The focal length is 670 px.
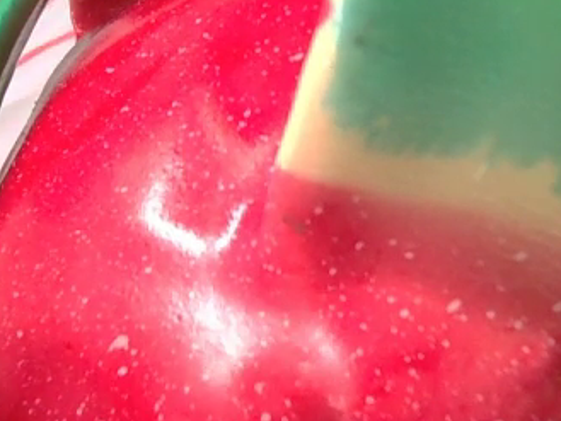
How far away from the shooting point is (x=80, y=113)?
0.07 meters

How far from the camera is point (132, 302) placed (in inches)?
2.65

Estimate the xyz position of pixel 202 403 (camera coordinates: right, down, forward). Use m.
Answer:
(-0.007, 0.018, 0.065)

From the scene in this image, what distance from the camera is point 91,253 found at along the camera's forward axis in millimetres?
69

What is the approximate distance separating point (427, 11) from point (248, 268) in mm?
29

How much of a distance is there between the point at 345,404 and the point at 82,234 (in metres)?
0.03

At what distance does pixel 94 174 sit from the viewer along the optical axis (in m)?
0.07

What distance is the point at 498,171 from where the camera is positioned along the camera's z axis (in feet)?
0.20

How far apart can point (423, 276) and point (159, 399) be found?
28 millimetres

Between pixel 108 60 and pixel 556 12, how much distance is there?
1.86 inches

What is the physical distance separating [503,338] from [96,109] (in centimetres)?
4.8

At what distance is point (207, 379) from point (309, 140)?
2.4 cm

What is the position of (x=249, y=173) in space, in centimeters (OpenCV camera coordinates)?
(-0.3, -0.4, 6.4)

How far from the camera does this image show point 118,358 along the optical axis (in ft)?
0.22

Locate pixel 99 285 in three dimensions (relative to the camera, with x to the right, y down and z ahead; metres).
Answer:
(-0.018, 0.007, 0.068)

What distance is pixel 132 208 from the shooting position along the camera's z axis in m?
0.07

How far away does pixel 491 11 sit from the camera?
0.06 meters

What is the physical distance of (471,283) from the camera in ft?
0.21
